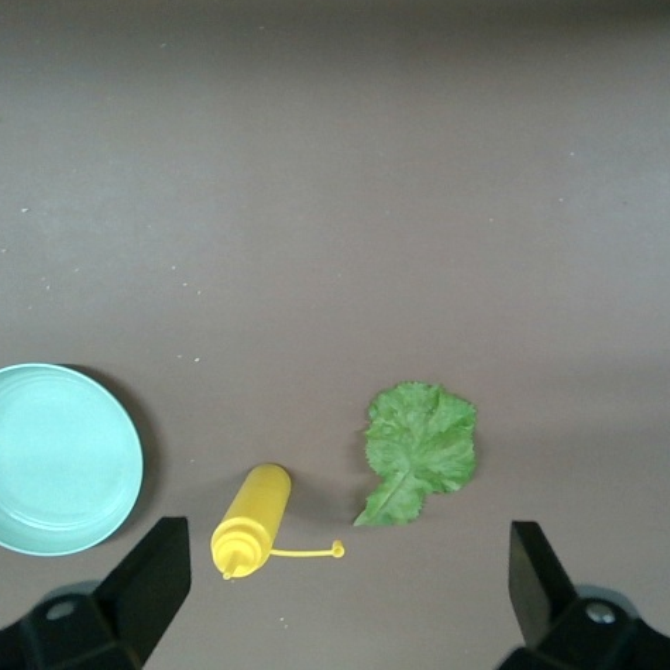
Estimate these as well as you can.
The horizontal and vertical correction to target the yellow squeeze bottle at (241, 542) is 103 mm left and 131 mm down.
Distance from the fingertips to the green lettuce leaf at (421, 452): 399 mm.
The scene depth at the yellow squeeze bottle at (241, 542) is 422 mm.
